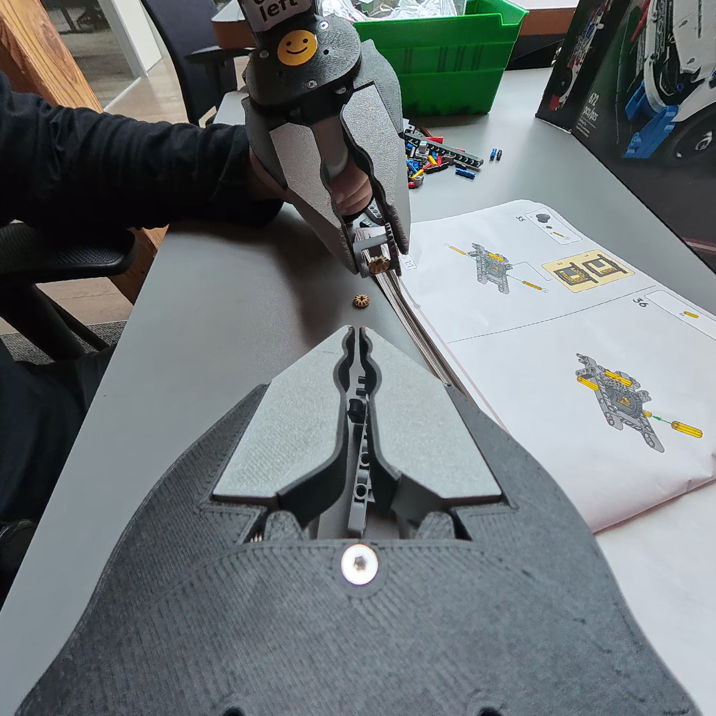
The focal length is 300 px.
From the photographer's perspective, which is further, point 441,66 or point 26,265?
point 441,66

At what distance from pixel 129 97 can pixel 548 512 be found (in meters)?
4.41

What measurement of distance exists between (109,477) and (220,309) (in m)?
0.13

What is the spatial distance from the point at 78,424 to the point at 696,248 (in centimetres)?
58.3

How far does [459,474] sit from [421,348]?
0.15 meters

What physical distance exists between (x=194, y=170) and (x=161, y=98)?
3.85 meters

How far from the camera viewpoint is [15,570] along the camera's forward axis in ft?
0.64

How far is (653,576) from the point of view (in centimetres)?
13.4

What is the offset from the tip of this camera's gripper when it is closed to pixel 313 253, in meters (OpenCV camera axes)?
(-0.041, -0.084, 0.128)

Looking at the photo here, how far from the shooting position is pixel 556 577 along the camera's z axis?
5.2 centimetres

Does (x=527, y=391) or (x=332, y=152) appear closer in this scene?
(x=527, y=391)

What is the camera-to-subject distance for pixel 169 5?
986mm

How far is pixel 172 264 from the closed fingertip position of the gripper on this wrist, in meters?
0.22

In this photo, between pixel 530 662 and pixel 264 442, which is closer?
pixel 530 662

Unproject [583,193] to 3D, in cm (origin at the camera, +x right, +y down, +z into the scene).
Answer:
(24.1, -17.6, 32.1)

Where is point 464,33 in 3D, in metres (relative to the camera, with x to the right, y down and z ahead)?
(0.134, -0.409, 0.379)

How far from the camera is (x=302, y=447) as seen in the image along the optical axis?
0.247 ft

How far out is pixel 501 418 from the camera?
16.7 centimetres

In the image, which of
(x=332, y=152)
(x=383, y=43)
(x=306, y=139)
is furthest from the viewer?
(x=383, y=43)

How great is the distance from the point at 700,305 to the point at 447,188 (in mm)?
245

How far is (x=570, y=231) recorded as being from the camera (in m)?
0.28

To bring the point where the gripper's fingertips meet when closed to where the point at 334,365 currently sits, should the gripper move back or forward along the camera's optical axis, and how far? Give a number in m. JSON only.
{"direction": "back", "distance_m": 0.047}

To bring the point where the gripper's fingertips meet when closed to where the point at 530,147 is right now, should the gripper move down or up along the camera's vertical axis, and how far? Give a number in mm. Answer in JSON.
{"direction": "up", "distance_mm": 258}

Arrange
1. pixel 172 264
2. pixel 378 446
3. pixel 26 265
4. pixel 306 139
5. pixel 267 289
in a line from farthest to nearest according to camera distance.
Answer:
pixel 26 265, pixel 172 264, pixel 267 289, pixel 306 139, pixel 378 446

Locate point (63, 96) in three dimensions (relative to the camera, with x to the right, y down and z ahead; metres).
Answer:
(-0.610, -0.542, 0.621)

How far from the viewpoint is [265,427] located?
0.264 ft

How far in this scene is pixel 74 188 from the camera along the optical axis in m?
0.28
